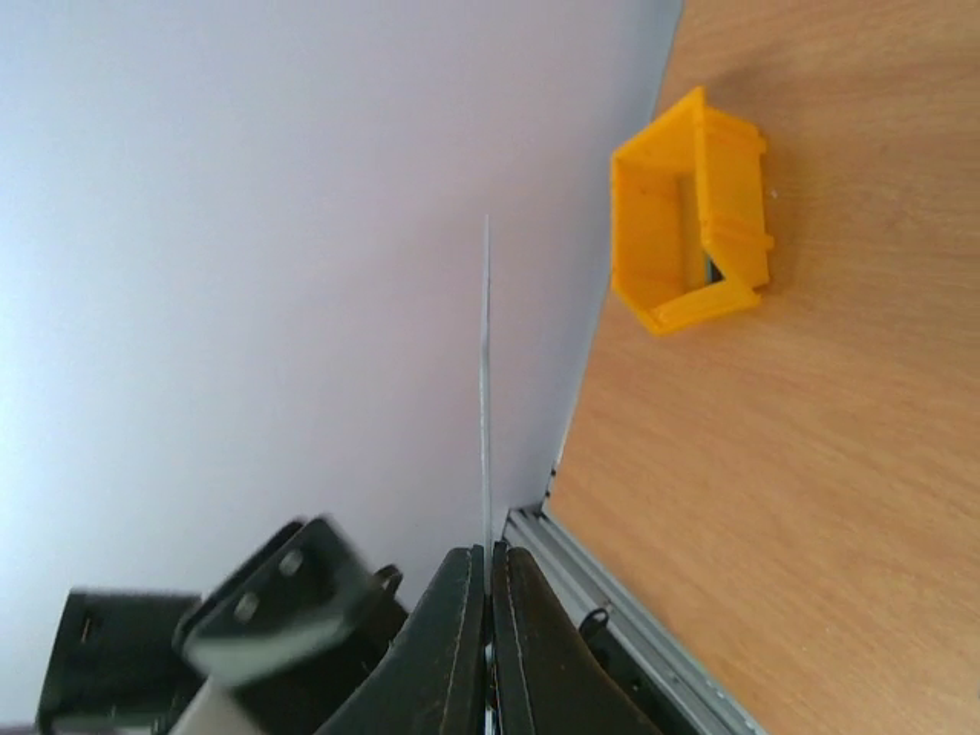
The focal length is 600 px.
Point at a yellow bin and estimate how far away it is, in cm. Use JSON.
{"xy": [706, 153], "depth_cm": 47.4}
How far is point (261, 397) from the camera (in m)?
0.657
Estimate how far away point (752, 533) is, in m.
0.474
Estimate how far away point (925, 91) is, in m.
0.399
